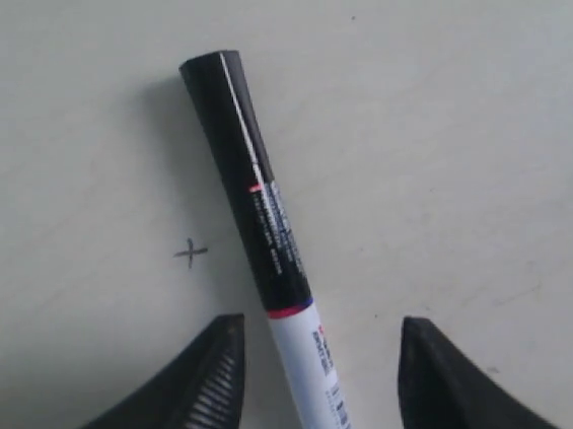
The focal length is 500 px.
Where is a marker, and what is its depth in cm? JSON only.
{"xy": [215, 78], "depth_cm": 13.2}
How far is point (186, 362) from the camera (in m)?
0.091
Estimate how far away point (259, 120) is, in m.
0.147
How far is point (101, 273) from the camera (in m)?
0.151
